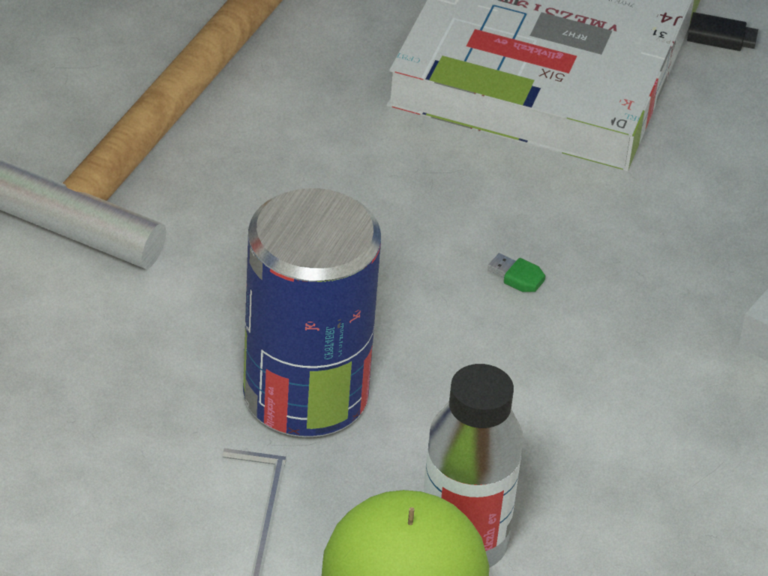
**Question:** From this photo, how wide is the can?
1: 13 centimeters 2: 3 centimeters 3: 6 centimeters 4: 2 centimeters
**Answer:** 3

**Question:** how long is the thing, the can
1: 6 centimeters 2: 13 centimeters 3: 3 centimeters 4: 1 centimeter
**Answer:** 2

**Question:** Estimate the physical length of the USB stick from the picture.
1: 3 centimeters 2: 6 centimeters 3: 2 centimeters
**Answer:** 1

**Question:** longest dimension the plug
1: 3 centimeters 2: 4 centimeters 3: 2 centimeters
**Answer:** 2

